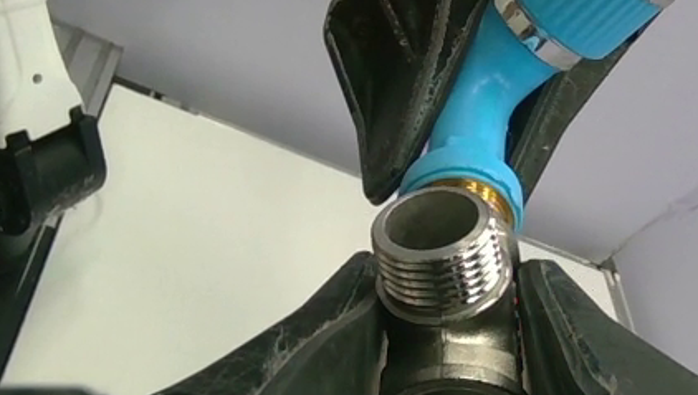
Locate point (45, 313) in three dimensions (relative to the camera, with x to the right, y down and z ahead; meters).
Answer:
(-0.229, 0.089, 0.595)

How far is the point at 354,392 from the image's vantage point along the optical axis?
3.77 inches

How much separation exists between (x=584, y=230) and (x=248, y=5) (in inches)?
23.21

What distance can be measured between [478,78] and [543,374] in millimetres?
90

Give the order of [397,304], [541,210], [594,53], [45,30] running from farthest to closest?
1. [541,210]
2. [45,30]
3. [594,53]
4. [397,304]

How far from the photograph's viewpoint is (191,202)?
2.396ft

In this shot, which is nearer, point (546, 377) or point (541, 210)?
point (546, 377)

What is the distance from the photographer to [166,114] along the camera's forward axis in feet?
2.598

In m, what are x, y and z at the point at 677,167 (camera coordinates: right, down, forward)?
(0.460, -0.041, 0.940)

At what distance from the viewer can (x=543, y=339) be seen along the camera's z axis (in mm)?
98

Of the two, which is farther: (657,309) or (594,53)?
(657,309)

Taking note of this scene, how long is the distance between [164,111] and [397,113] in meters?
0.654

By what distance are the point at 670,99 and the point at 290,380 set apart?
884mm

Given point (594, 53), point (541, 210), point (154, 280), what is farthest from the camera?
point (541, 210)

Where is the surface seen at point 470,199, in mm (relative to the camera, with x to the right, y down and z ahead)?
(21, 0, 121)

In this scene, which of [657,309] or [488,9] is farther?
[657,309]

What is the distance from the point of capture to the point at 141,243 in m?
0.673

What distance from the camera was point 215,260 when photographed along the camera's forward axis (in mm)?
702

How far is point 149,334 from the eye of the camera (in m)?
0.620

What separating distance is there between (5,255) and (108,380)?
12.0 cm

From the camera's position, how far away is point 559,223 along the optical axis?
102.9 cm

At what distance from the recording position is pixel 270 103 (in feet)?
2.842

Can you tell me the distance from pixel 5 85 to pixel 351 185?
1.476ft
